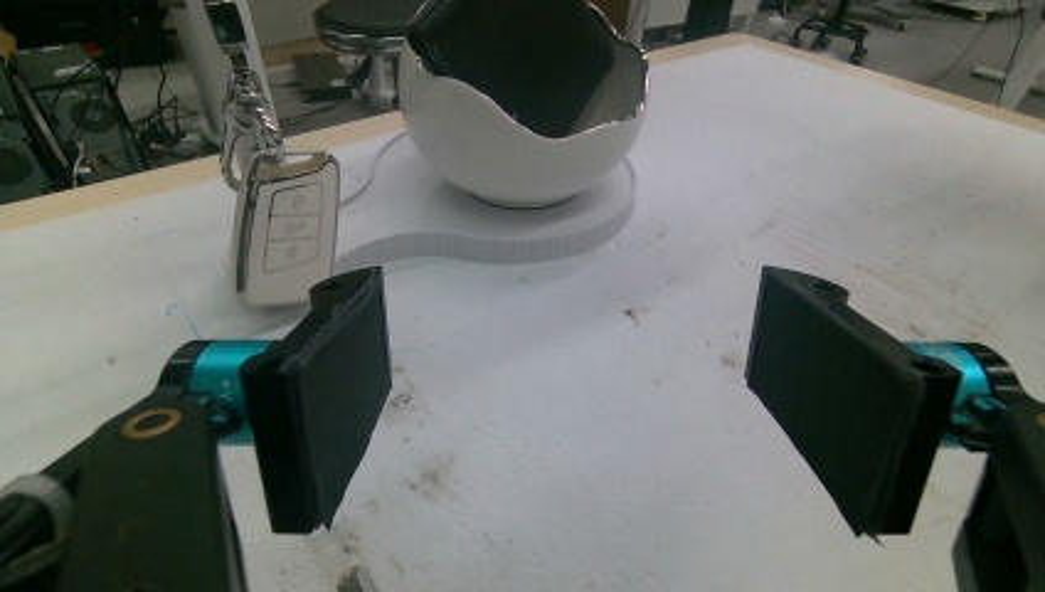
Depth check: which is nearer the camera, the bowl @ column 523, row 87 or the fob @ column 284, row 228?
The fob.
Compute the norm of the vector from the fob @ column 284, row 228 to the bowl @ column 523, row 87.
About 138 millimetres.
